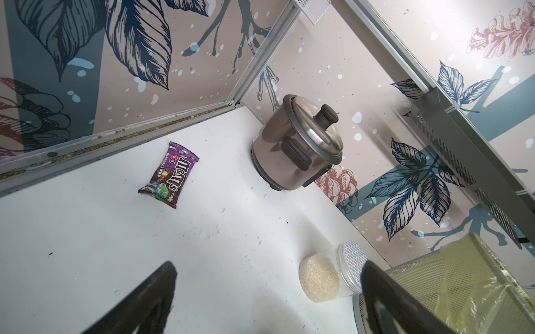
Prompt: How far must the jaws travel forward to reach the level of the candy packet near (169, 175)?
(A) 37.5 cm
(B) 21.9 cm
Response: B

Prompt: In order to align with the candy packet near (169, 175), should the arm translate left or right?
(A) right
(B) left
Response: B

